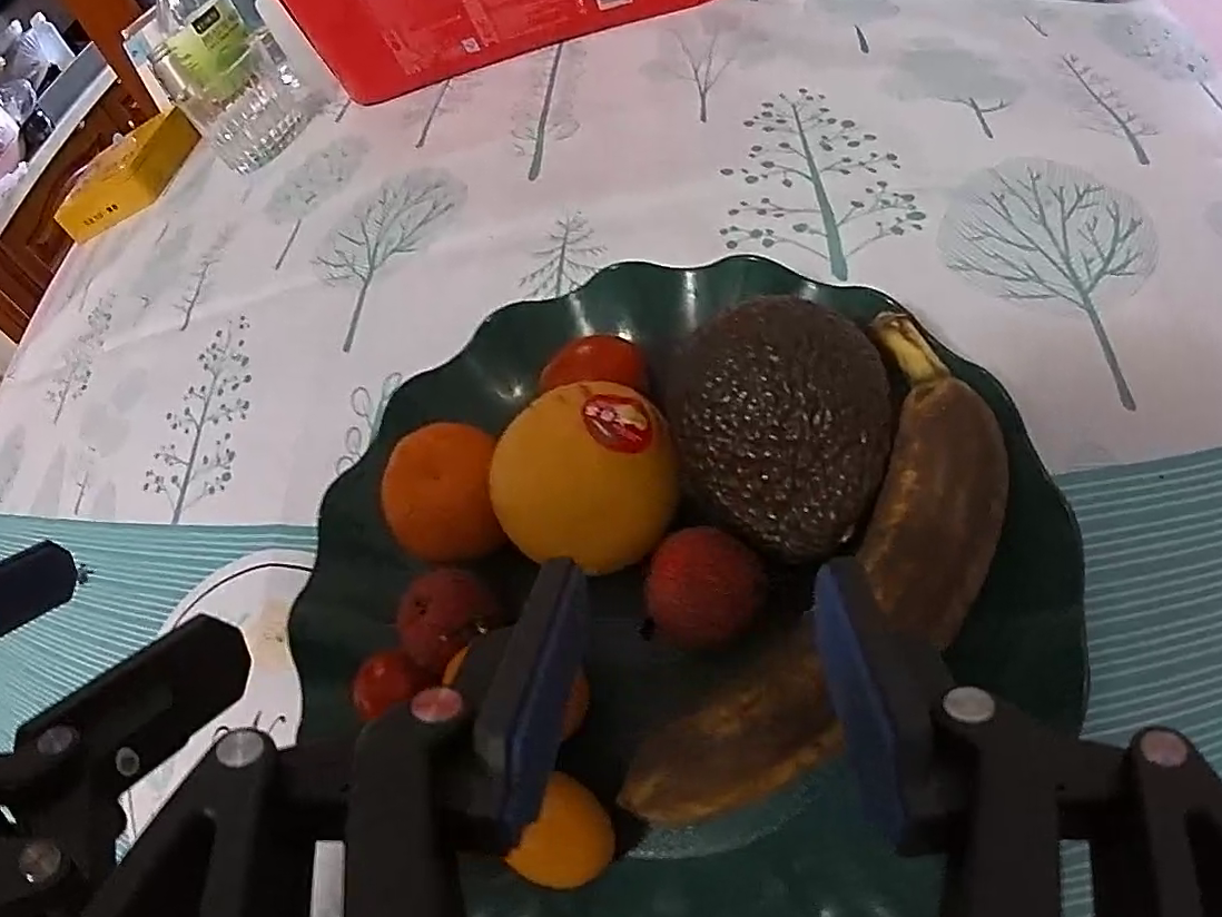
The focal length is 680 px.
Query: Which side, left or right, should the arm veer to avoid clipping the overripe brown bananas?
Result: left
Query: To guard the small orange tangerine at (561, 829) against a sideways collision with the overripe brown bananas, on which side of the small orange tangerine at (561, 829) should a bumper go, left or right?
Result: right
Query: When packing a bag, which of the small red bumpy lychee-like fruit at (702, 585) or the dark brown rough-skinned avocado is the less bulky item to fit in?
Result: the small red bumpy lychee-like fruit
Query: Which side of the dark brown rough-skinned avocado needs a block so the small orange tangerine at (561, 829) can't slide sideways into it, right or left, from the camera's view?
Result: left
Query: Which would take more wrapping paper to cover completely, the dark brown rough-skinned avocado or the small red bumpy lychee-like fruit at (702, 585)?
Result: the dark brown rough-skinned avocado
